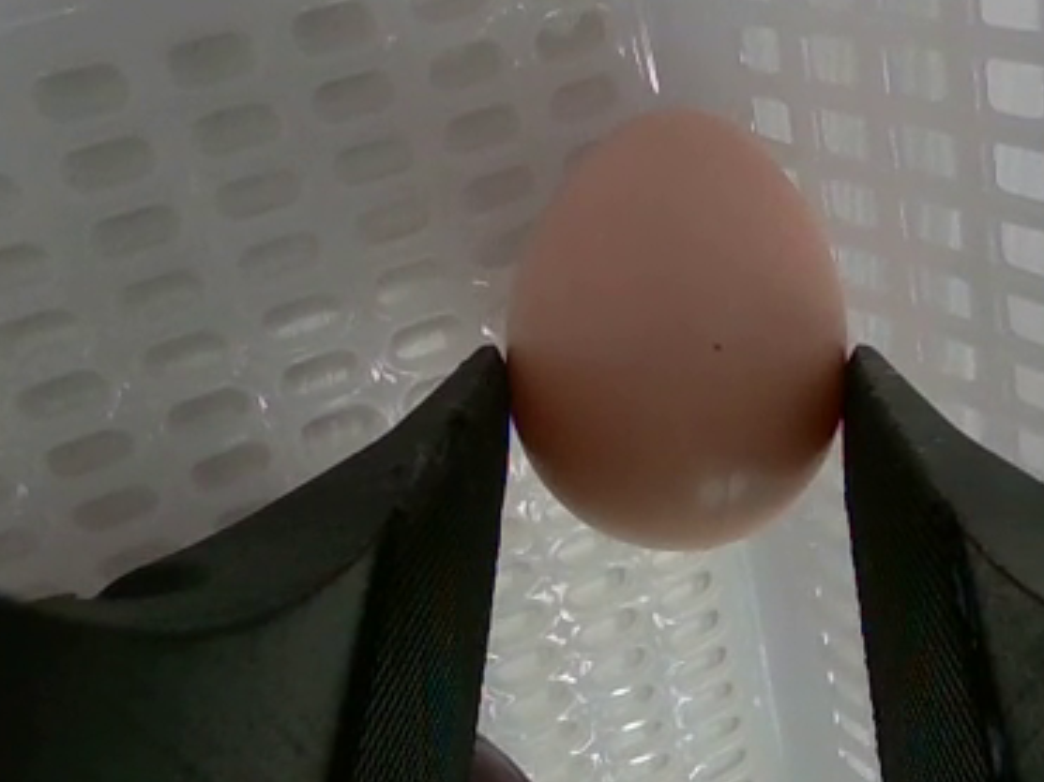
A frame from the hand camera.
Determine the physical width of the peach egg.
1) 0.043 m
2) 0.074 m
1
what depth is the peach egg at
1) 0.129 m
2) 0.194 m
1
